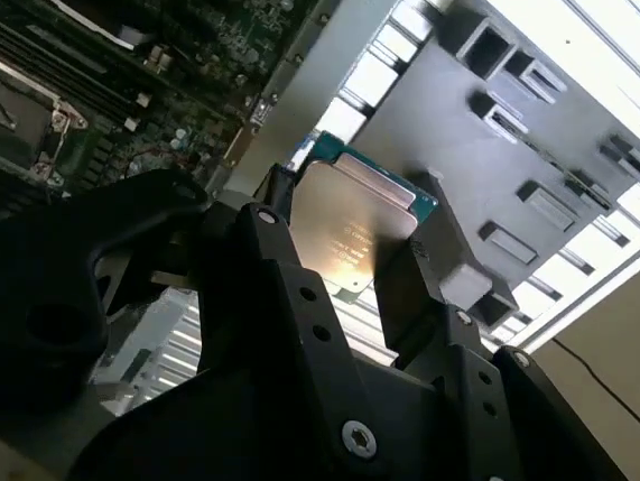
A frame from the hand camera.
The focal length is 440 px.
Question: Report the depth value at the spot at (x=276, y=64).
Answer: ~30.5 centimetres

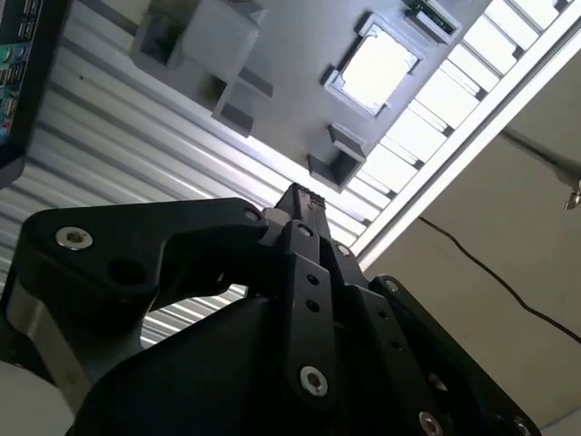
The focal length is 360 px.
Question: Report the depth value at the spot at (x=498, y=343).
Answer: ~172.1 centimetres

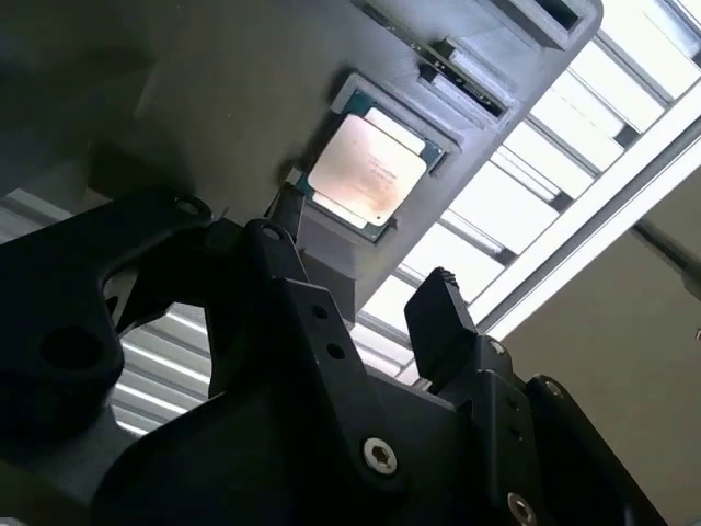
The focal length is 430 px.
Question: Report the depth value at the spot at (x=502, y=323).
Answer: ~26.1 centimetres

